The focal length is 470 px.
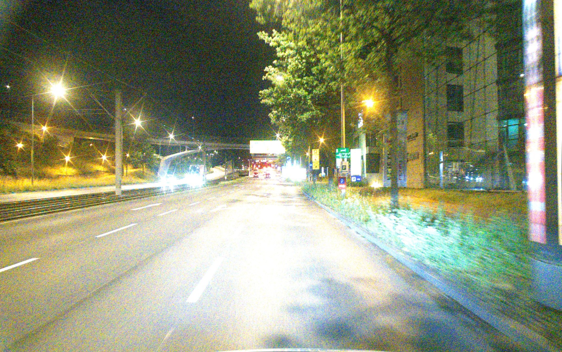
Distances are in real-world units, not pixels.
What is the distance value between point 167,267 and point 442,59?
11124 millimetres

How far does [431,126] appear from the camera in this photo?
44.7m

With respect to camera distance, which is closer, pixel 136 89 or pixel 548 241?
pixel 548 241

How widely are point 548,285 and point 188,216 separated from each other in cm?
1368

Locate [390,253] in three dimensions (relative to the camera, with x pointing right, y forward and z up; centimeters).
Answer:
(213, 959, -155)

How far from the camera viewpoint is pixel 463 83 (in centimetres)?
4523

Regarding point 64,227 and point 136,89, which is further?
point 136,89

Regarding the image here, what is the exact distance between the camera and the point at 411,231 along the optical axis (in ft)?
29.9

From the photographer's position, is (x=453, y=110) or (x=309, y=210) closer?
(x=309, y=210)

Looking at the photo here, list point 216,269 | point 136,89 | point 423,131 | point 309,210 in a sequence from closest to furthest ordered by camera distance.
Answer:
point 216,269, point 309,210, point 136,89, point 423,131

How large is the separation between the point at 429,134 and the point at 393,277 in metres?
39.4

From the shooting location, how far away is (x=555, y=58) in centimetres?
508

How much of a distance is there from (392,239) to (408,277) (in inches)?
125

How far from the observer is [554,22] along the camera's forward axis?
5150 mm

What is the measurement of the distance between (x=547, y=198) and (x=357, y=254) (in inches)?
182

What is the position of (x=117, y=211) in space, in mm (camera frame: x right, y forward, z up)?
(-6813, 19107, -1474)

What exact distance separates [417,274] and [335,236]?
4.61 m

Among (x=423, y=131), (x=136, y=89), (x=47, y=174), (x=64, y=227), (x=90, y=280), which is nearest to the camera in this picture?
(x=90, y=280)

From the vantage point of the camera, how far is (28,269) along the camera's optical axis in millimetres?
7623

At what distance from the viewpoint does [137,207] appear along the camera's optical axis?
21.3 meters

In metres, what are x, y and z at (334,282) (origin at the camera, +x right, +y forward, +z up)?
(0.70, 6.88, -1.51)

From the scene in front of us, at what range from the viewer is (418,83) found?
149 ft

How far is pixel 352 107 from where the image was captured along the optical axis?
30.0m
